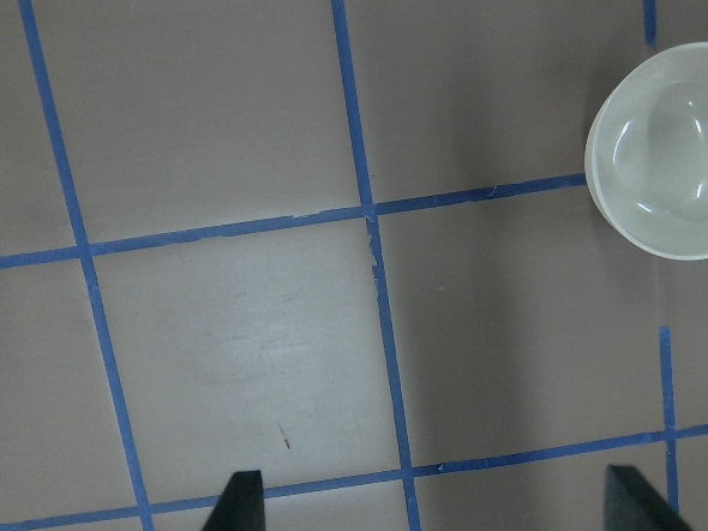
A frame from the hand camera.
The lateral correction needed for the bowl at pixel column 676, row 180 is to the right.
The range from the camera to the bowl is 46.2 cm.
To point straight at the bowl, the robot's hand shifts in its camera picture up.
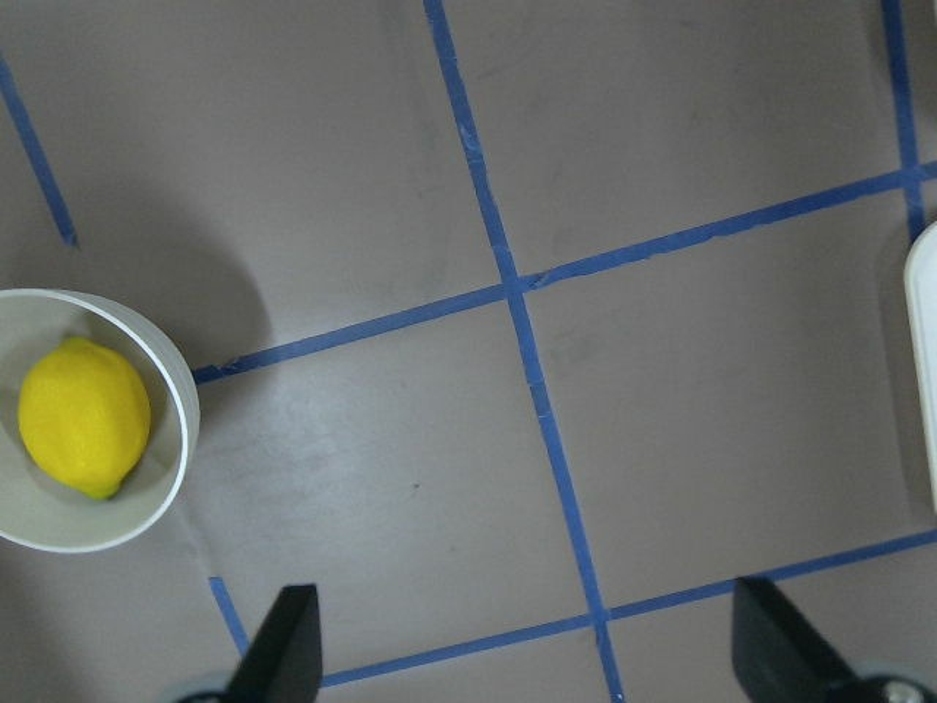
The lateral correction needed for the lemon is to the left.
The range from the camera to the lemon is 37.3 cm.
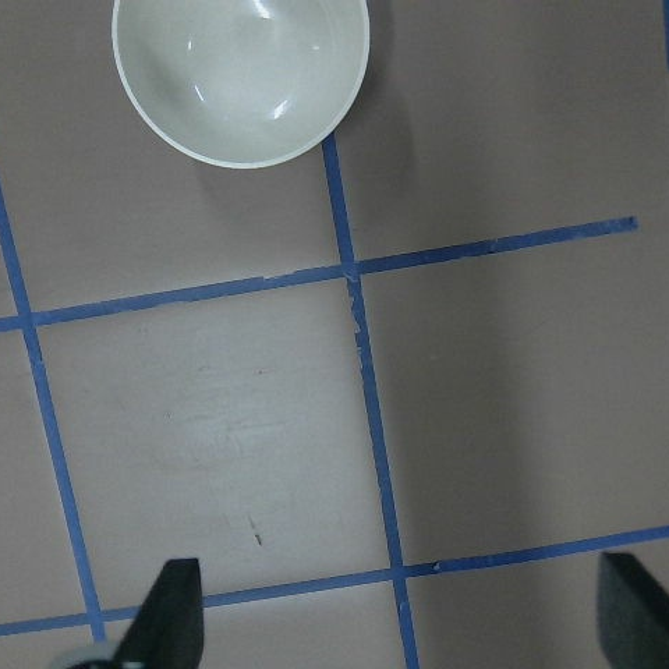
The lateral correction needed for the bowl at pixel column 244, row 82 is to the left.
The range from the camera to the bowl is 44.7 cm.
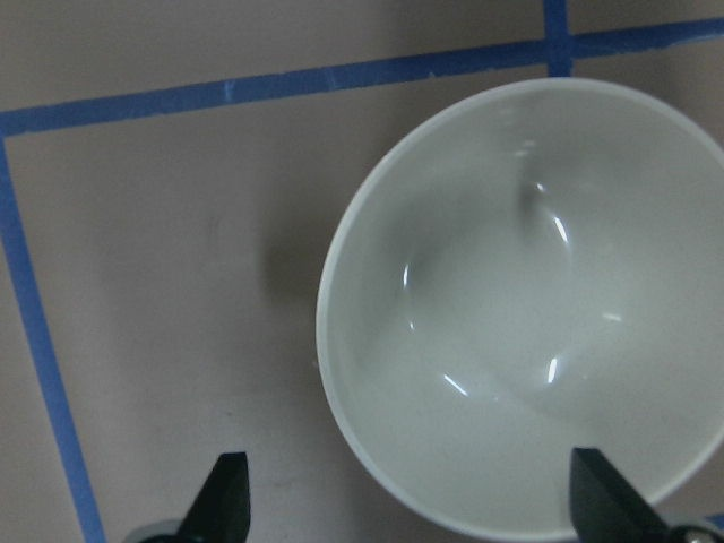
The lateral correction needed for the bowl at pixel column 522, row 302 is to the right.
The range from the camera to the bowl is 21.0 cm.
